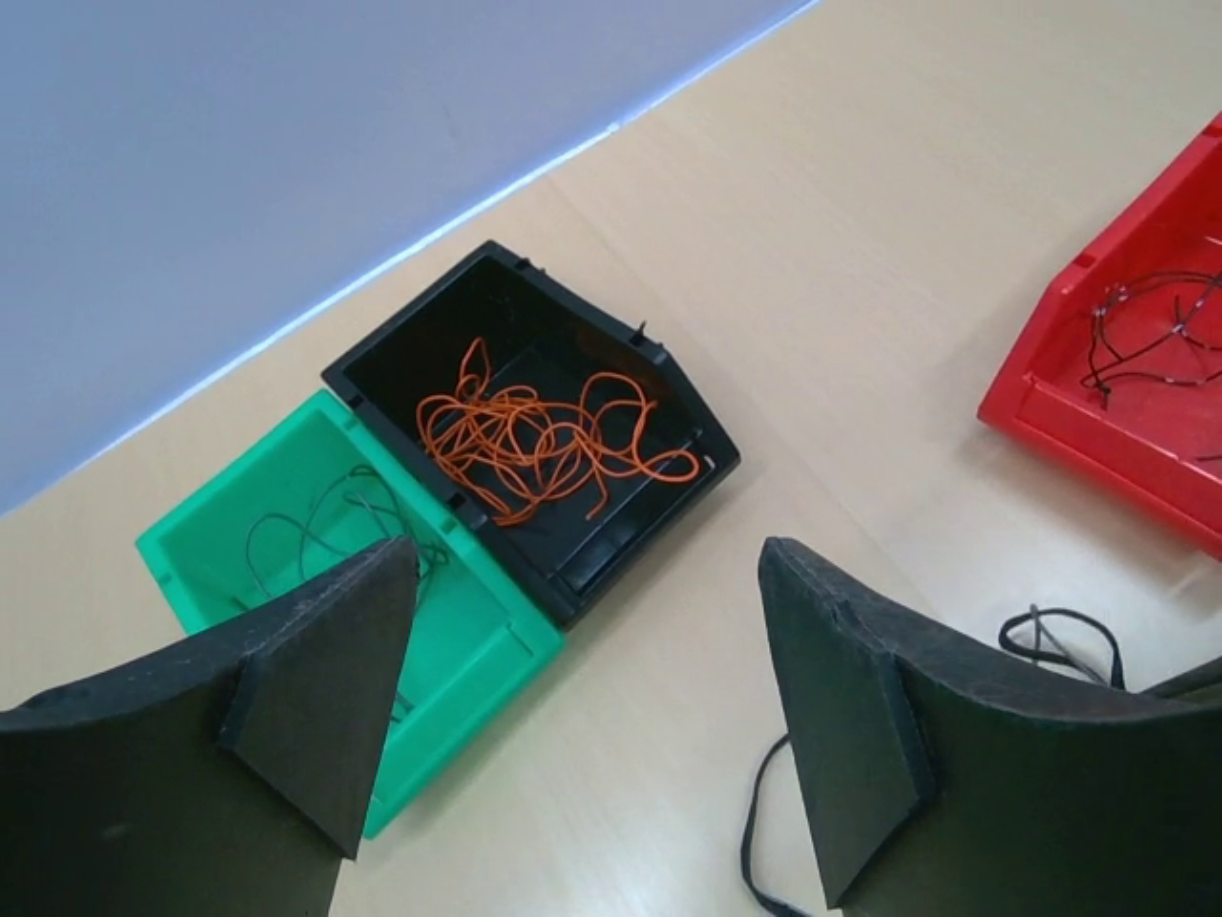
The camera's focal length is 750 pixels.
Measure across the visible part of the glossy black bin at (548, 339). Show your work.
Actual size ~ 11.9 cm
Edge pixels: (444, 502), (627, 325)
Size in the image = sqrt((627 - 444)**2 + (502 - 325)**2) = 255 px
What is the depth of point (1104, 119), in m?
0.439
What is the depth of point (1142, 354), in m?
0.361
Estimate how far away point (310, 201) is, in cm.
48.9
